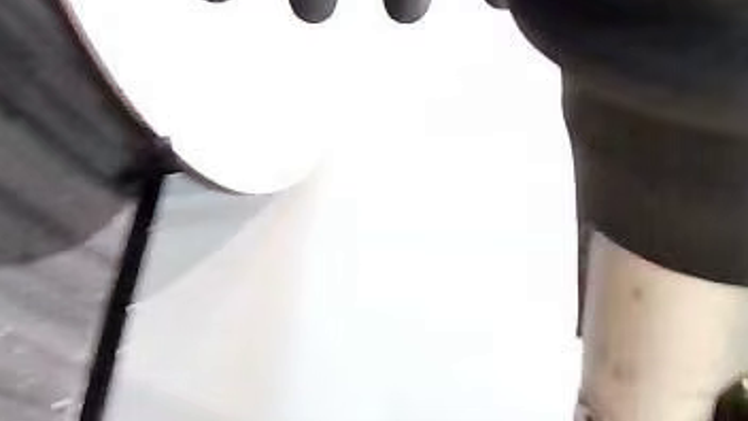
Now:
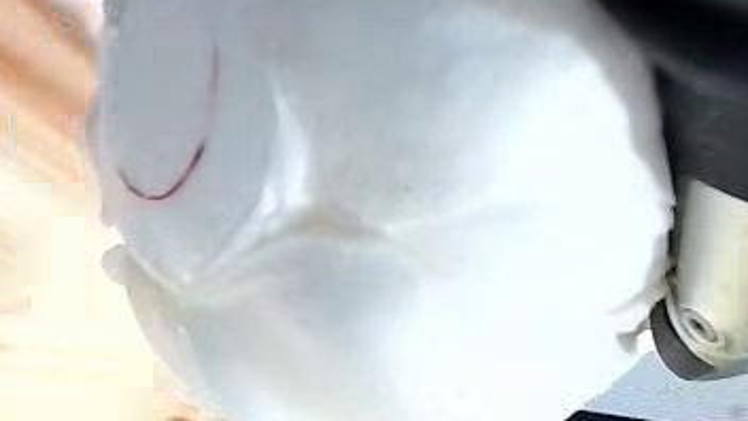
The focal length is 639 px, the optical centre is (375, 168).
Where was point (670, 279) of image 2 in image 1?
moved
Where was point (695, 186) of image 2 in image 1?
moved
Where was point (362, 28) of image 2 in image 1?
out of view
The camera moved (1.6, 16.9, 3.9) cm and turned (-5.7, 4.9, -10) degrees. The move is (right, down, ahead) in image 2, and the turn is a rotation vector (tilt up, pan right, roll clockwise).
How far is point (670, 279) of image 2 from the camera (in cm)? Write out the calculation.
Same point in image 1: it moved, so can't triangulate
Estimated depth ~ 8.4 cm
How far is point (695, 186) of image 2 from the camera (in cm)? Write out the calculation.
Same point in image 1: it moved, so can't triangulate
Estimated depth ~ 7.1 cm
